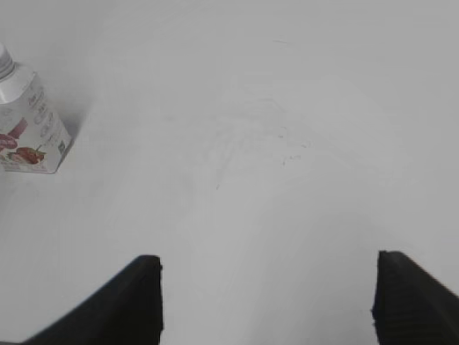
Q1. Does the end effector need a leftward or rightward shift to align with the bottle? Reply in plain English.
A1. I'm going with left.

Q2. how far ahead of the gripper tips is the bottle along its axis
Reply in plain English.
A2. 0.292 m.

